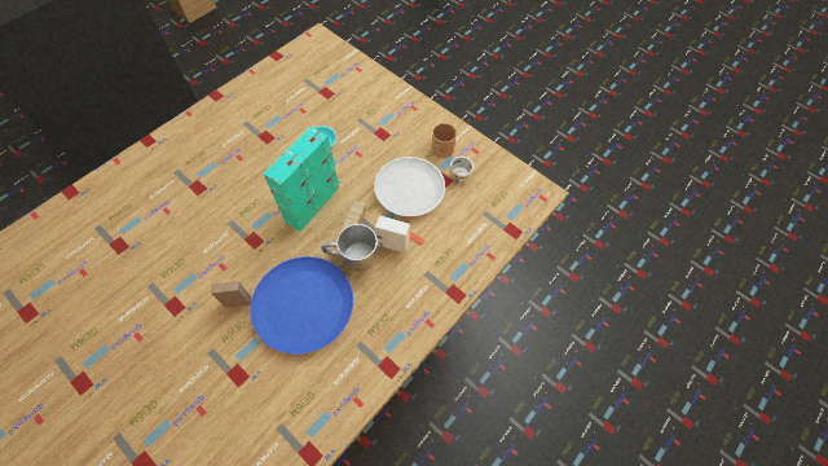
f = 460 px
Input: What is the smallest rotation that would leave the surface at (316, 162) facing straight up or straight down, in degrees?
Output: 90
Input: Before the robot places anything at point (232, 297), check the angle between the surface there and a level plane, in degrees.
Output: 89
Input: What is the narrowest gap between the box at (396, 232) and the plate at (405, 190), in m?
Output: 0.048
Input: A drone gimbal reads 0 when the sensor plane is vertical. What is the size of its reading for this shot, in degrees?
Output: 62
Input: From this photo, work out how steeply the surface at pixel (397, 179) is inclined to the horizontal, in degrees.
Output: 1
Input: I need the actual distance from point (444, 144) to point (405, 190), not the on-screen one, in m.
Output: 0.137
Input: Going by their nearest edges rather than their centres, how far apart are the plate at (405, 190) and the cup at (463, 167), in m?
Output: 0.021
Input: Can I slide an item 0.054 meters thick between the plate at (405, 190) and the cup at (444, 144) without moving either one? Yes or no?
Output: no
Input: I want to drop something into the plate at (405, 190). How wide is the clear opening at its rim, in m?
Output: 0.150
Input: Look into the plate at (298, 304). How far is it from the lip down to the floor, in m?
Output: 0.018
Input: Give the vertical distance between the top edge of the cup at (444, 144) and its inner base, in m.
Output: 0.054
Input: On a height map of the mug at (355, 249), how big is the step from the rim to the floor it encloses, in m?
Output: 0.067
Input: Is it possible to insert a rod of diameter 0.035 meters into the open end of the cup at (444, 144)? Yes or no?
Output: yes
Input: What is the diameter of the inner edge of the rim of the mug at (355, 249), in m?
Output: 0.075
